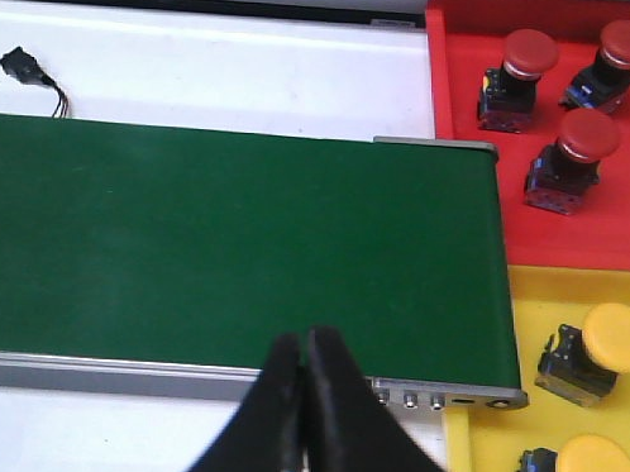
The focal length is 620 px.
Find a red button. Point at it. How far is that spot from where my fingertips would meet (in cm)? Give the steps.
Where the fingertips would meet: pixel (312, 378), depth ≈ 11.7 cm
Red button: pixel (590, 134), depth ≈ 38.8 cm
Ahead = object depth − fingertip depth = 38.8 − 11.7 = 27.1 cm
Right of the fingertips ≈ 17.4 cm
Down from the fingertips ≈ -7.9 cm
Distance = √(ahead² + right² + down²) = √(27.1² + 17.4² + (-7.9)²) = 33.2 cm
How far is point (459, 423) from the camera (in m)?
0.346
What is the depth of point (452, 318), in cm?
33.4
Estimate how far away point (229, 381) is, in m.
0.322
